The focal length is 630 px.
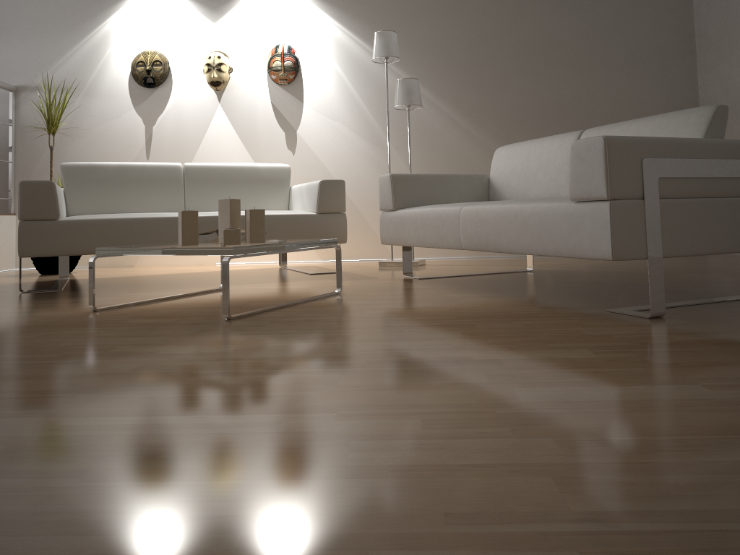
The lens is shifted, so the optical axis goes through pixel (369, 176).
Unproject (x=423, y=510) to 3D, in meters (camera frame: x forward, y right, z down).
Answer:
(0.73, 0.06, 0.39)

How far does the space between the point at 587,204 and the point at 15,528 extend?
1.75 metres

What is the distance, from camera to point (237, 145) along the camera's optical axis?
16.7ft

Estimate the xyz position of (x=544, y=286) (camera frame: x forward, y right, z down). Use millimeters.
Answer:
(2922, 806, 509)

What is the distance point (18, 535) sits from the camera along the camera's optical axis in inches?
27.6

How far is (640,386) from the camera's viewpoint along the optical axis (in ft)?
4.01

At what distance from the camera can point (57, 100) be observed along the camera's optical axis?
5172 mm

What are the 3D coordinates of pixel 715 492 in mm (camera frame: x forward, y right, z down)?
(760, 414, 380)

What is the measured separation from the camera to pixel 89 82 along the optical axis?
17.0 ft

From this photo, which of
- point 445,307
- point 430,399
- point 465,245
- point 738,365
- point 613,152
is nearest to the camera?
point 430,399

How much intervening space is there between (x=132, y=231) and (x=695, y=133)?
2728mm

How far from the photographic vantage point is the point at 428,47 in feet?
16.7

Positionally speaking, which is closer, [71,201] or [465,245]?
[465,245]

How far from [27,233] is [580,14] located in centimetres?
420

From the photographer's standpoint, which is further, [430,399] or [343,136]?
[343,136]

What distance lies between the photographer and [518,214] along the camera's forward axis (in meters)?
2.36

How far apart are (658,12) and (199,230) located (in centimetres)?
392

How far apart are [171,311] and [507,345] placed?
139 centimetres

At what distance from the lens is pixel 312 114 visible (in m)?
5.08

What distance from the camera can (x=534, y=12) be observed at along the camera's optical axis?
5.07 m

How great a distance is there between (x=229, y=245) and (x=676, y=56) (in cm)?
412

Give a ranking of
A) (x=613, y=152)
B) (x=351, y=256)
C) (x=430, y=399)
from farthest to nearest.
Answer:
(x=351, y=256)
(x=613, y=152)
(x=430, y=399)
